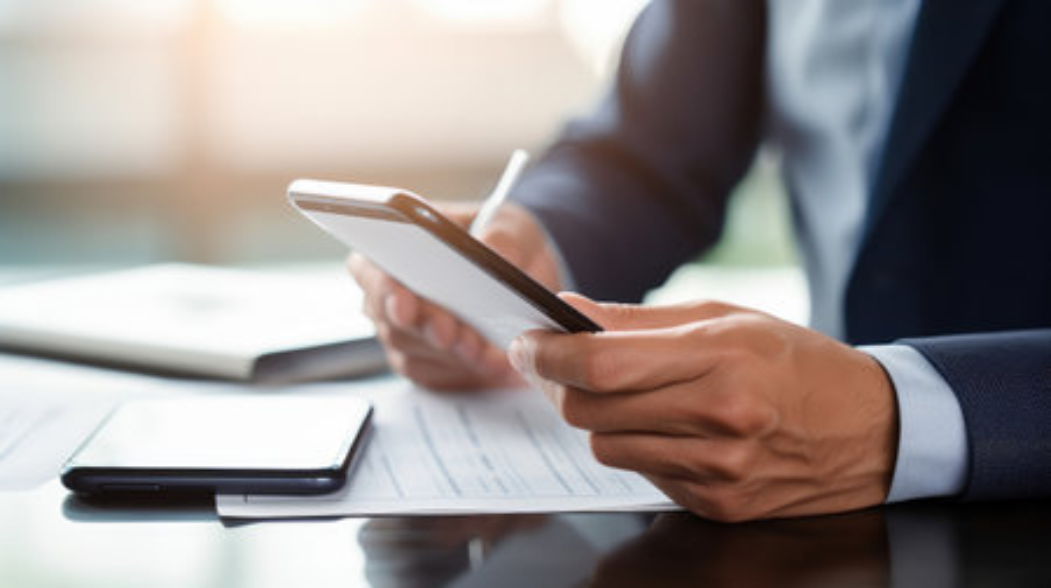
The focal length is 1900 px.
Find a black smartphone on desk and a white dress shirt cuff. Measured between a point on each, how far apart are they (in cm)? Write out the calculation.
Black smartphone on desk: pixel (223, 446), depth ≈ 85.8 cm
White dress shirt cuff: pixel (923, 428), depth ≈ 82.1 cm
Gap in the image plane ≈ 30.8 cm
Depth gap = 85.8 − 82.1 = 3.7 cm
Total distance = √(gap in the image plane² + depth gap²) = √(30.8² + 3.7²) = 31.0 cm
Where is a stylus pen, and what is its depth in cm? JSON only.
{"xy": [500, 190], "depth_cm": 100.2}
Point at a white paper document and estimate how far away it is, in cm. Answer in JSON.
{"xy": [465, 463], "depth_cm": 88.7}
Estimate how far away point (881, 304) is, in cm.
117.5
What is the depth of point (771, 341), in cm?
80.4
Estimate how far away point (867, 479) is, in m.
0.822
